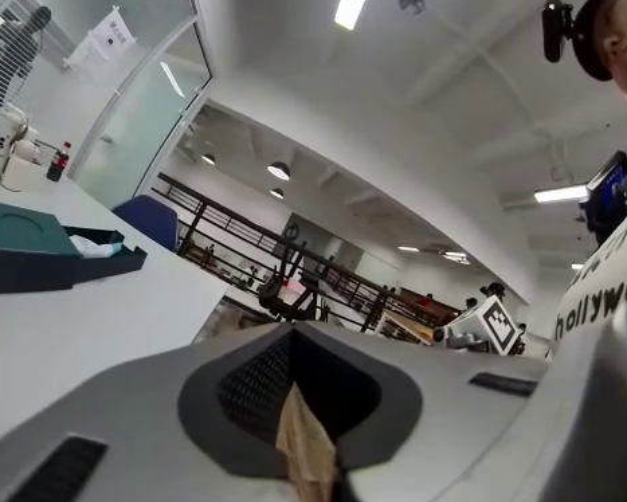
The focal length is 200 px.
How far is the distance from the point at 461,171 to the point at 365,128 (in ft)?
6.25

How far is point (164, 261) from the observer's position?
1.770 feet

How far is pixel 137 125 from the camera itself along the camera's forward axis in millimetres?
1227

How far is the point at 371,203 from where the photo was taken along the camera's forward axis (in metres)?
4.58

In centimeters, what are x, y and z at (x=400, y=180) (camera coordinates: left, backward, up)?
(-124.7, -266.2, 95.7)

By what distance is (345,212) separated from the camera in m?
4.68

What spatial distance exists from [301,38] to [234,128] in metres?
2.59

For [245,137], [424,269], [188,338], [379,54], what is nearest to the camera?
[188,338]

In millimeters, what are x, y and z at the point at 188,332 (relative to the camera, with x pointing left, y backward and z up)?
(232, -337, -163)

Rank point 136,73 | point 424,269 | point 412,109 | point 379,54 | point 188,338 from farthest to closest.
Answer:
point 424,269 → point 412,109 → point 379,54 → point 136,73 → point 188,338

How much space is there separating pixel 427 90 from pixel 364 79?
95.2cm

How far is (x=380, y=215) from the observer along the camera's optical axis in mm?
4710

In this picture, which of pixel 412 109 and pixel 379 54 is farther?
pixel 412 109

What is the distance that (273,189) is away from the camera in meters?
4.24

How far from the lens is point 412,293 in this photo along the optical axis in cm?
515.1

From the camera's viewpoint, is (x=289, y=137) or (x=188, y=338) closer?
(x=188, y=338)

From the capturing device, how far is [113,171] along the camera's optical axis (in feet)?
4.09

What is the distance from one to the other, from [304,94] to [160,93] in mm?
1825

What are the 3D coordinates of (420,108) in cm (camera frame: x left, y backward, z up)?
(-178.5, -258.3, 218.4)

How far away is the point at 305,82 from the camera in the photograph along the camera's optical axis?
88.65 inches

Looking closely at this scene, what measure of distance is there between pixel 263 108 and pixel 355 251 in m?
3.57

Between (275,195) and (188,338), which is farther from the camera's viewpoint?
(275,195)

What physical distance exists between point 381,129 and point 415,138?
606 millimetres
